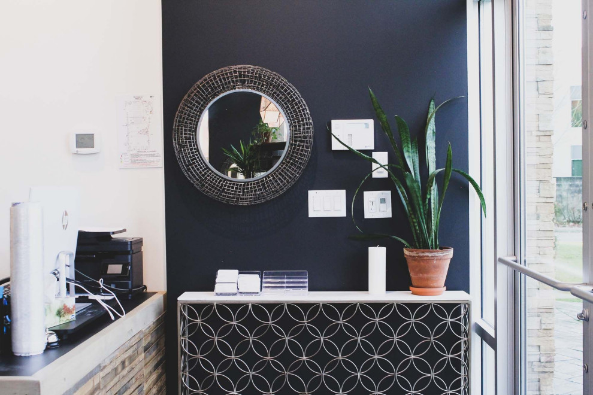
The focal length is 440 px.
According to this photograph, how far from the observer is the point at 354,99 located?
2.34 meters

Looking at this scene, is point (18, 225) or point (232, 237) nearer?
point (18, 225)

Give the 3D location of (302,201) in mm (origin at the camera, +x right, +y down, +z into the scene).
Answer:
(33, 24, 2350)

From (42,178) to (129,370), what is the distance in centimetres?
120

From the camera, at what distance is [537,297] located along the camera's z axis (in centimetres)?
172

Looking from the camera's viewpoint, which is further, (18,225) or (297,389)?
(297,389)

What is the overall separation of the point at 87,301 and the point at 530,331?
1933 mm

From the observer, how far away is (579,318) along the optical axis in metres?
1.41

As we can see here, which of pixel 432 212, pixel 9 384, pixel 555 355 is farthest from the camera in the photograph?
pixel 432 212

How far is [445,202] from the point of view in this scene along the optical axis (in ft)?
7.66

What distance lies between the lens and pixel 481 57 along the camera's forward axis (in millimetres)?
2363

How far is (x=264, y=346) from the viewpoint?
228cm

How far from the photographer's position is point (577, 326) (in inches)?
56.6

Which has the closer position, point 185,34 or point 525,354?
point 525,354

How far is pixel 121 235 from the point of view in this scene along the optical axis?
2.41m

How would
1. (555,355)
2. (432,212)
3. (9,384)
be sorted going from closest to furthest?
1. (9,384)
2. (555,355)
3. (432,212)

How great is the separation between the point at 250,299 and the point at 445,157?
125 centimetres

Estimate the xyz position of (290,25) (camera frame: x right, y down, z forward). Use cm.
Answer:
(-3, -91, 234)

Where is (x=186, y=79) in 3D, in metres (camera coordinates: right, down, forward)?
(-0.58, -0.63, 2.35)

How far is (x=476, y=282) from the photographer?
7.69ft

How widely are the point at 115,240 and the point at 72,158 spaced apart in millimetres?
582

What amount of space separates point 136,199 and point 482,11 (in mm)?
2100

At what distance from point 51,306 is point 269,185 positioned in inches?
44.5
